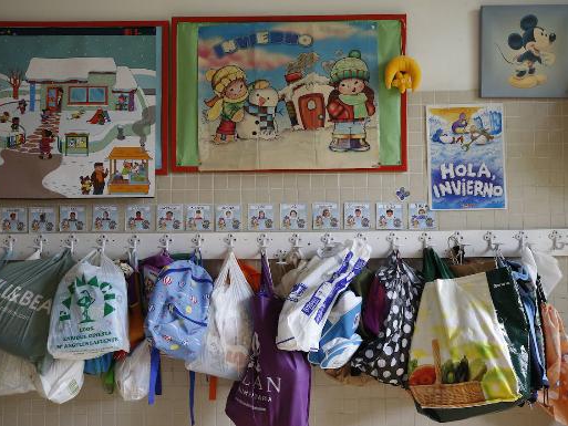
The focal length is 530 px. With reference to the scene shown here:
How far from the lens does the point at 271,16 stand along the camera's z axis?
2.02 m

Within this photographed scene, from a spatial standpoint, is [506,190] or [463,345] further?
[506,190]

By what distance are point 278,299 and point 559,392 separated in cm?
103

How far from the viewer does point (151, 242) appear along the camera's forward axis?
1.95m

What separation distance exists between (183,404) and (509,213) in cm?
143

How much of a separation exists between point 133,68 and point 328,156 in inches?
32.0

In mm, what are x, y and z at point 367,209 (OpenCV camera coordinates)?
(314, -13, 2022)

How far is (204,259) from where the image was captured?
1974 millimetres

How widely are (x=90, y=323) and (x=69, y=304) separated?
102mm

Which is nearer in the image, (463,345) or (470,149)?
(463,345)

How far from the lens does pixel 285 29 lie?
201 cm

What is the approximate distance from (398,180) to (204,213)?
2.45 feet

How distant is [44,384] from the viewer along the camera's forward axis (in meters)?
1.75

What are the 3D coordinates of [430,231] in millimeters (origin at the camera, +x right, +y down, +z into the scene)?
(543, 70, 1991)

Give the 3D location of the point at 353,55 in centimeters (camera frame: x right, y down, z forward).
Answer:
(26, -59, 201)

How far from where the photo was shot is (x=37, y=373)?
1.78 meters

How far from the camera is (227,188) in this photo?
6.62ft

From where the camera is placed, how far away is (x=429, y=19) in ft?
6.74

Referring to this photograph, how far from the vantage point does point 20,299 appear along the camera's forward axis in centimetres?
177

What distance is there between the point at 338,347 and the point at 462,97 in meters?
1.06
